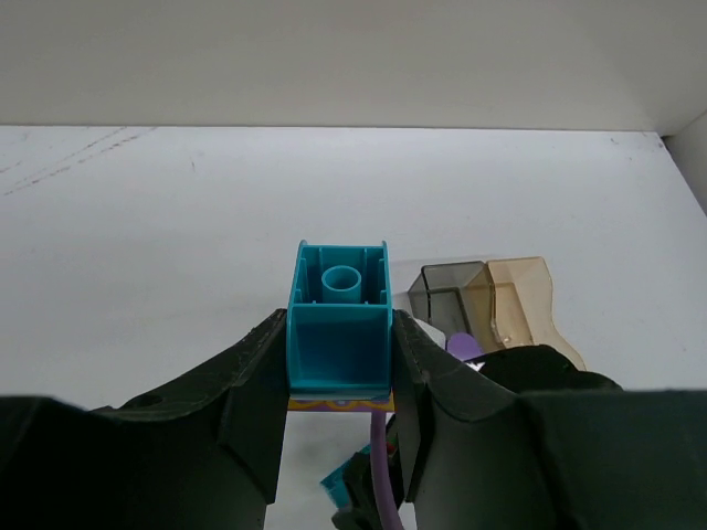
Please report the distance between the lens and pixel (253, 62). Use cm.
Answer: I'd say 50.1 centimetres.
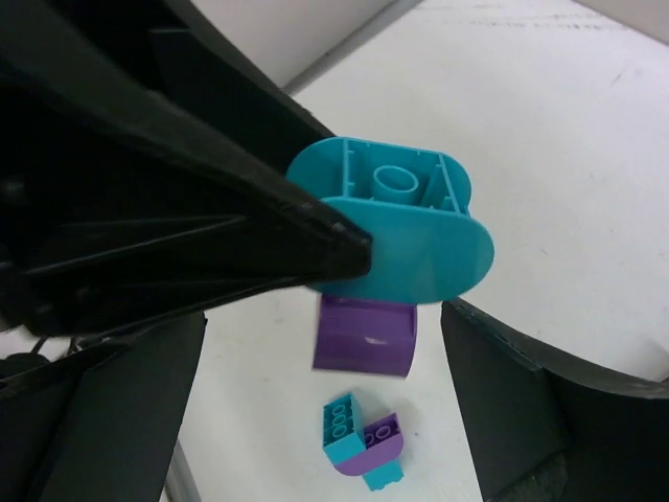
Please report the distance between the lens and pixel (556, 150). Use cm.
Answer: I'd say 44.6 centimetres.
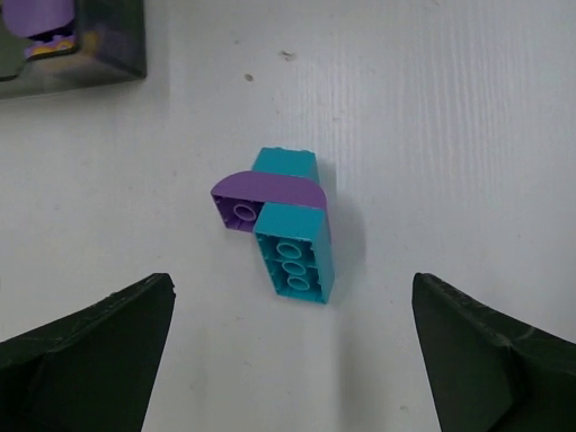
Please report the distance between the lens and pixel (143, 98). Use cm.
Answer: I'd say 30.5 centimetres.
